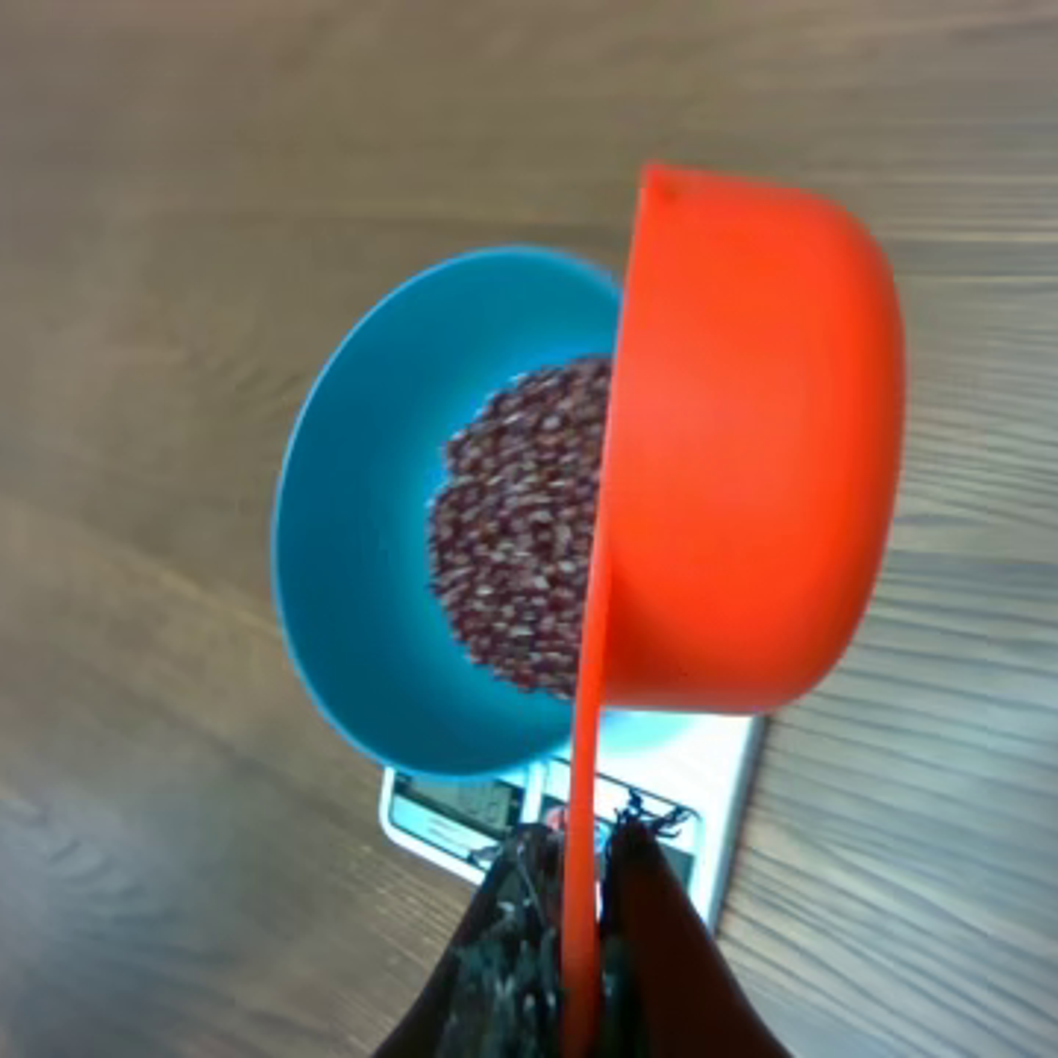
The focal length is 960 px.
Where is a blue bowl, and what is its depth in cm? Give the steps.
Location: (504, 312)
Edge pixels: (404, 769), (464, 258)
Apparent span = √((464 − 404)² + (769 − 258)²) = 515 px
True span ≈ 16.5 cm
Depth = focal length × true span ÷ apparent span = 960 × 16.5 ÷ 515 = 30.8 cm
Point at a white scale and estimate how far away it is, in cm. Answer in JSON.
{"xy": [674, 753], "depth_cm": 33.4}
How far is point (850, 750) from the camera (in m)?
0.326
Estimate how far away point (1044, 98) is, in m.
0.327
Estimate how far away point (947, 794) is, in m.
0.307
